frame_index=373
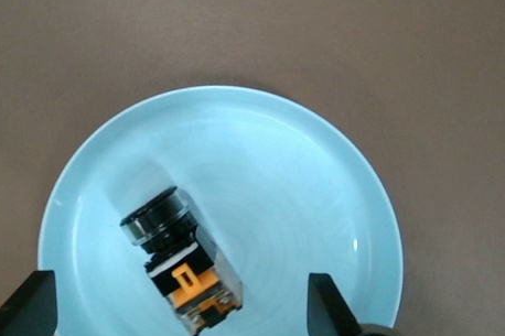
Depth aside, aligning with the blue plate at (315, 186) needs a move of 6.7 centimetres to the right and 2.9 centimetres up.
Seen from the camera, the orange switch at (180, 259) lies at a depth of 20.1 centimetres.
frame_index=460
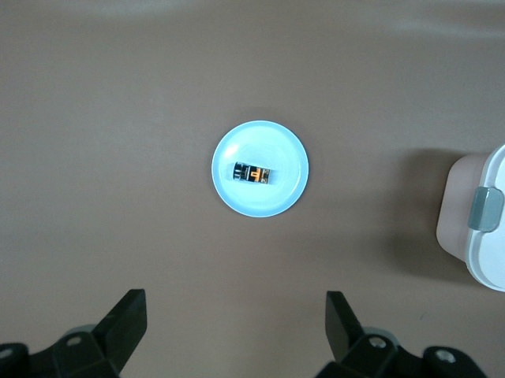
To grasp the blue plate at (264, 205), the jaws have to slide right.
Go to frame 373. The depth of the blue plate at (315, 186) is 22.5 centimetres.
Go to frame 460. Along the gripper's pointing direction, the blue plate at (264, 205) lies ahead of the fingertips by 44.6 centimetres.
